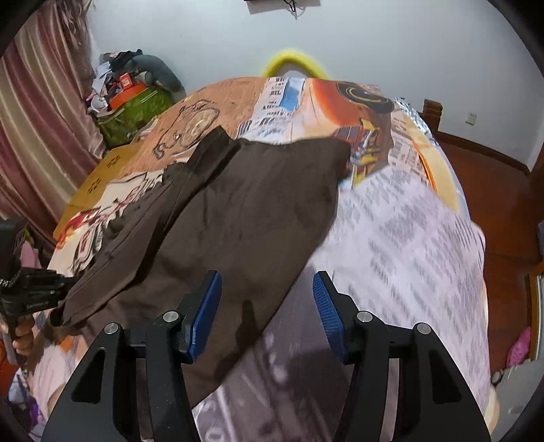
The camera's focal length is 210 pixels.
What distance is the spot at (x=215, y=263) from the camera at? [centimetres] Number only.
17.7
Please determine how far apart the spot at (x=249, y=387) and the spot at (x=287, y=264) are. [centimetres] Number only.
10.5
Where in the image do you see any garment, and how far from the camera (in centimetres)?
(x=245, y=211), 19.7 cm
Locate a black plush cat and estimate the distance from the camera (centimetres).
Not found.
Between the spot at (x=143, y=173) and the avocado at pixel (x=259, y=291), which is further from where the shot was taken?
Not in the image.
